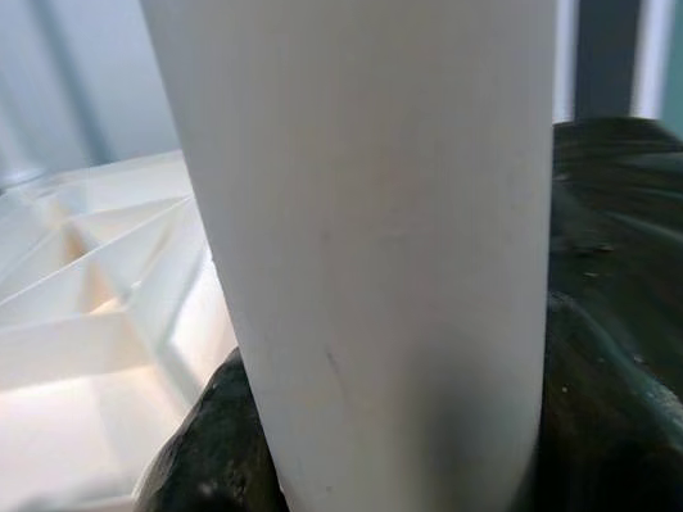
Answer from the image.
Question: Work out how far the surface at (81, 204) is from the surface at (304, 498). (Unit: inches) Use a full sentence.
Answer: distance from the surface at (81, 204) to the surface at (304, 498) is roughly 14.6 inches

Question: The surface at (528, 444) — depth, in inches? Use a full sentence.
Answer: The surface at (528, 444) appears at a camera distance of 2.4 inches.

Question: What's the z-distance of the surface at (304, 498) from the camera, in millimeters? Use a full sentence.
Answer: The surface at (304, 498) is at a depth of 62 millimeters.

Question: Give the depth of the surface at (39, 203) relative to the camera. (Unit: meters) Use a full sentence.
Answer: From the viewpoint of this photo, the surface at (39, 203) is 0.360 meters away.

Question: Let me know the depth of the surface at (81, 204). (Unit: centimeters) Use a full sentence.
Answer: The distance between the lens and the surface at (81, 204) is 37.6 centimeters.

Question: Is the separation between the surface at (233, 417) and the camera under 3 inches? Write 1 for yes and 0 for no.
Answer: 1

